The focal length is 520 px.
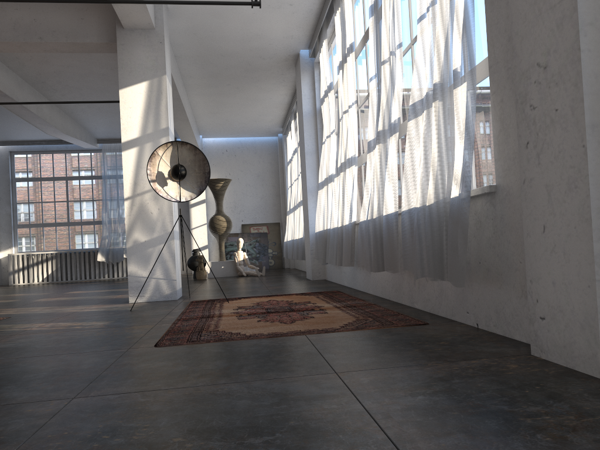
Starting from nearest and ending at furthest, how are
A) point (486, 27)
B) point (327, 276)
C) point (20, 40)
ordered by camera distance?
point (486, 27), point (20, 40), point (327, 276)

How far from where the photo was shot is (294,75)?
1020cm

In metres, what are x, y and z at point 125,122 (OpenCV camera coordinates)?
(-2.48, -1.43, 6.55)

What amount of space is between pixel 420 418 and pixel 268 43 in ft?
26.0

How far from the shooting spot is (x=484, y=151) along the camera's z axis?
10.9ft

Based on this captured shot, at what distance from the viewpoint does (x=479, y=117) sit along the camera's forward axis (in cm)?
337

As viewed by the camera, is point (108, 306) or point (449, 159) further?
point (108, 306)

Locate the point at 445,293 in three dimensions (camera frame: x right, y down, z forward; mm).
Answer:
(895, 419, 3777)

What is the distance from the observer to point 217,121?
13455 mm

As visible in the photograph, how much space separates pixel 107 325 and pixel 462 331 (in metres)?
2.96

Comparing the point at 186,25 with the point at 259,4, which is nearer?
the point at 259,4

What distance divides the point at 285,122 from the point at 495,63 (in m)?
11.2

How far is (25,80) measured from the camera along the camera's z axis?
9653mm

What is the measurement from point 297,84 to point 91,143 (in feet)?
24.0

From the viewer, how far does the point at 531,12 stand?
232 cm

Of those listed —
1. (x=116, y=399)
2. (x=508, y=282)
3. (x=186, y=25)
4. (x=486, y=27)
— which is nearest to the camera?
(x=116, y=399)

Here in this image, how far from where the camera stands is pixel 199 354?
2923 millimetres

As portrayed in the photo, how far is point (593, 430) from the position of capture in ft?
4.84

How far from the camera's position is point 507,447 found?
54.5 inches

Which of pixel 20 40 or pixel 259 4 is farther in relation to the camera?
pixel 20 40

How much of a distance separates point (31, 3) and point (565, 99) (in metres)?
6.88

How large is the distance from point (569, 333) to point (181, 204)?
14178mm

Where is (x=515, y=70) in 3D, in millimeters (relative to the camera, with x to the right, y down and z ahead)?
(919, -787, 2463)
